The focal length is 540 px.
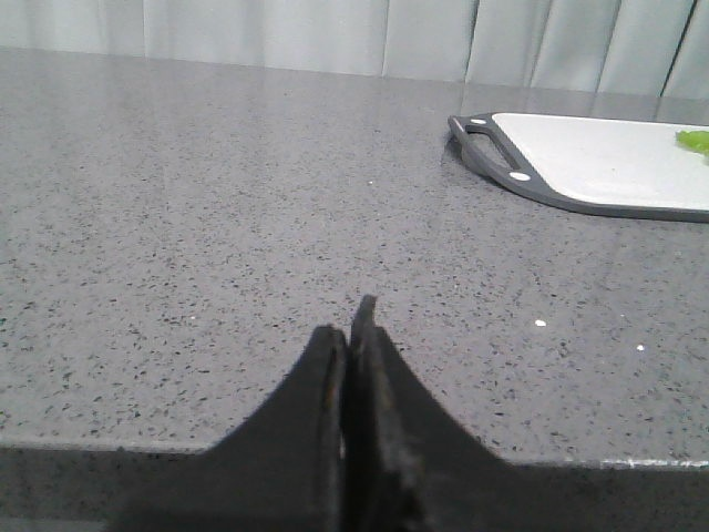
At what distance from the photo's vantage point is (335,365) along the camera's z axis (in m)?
0.10

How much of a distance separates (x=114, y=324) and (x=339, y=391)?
6.43 inches

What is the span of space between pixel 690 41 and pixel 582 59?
143 millimetres

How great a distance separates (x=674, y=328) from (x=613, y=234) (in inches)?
3.98

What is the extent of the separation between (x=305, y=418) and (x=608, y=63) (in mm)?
807

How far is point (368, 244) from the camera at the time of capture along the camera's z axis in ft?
1.02

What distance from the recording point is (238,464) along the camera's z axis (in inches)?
2.59

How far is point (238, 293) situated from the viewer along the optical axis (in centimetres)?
25.8

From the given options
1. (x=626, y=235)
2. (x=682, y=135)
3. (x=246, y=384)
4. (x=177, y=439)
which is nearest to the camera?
(x=177, y=439)

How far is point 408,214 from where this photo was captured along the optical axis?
1.158 feet

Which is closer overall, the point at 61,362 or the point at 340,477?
the point at 340,477

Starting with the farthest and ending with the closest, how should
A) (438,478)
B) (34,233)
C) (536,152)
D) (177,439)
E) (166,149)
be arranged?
(536,152) → (166,149) → (34,233) → (177,439) → (438,478)

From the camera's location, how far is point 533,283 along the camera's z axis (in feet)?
0.94

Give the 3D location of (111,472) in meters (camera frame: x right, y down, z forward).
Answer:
(-0.079, 0.075, 0.178)

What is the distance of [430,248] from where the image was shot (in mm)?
314

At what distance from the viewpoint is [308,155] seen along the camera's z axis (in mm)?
439

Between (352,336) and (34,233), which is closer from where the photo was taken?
(352,336)

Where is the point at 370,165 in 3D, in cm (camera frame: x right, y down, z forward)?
(1.2, -6.0, 43.0)

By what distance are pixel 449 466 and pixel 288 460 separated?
0.066 ft

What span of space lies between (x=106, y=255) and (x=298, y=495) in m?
0.25

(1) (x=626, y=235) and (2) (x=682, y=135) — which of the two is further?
(2) (x=682, y=135)

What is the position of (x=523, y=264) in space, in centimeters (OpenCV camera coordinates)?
(9.4, 1.3, 30.5)

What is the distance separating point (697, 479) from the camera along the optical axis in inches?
7.48
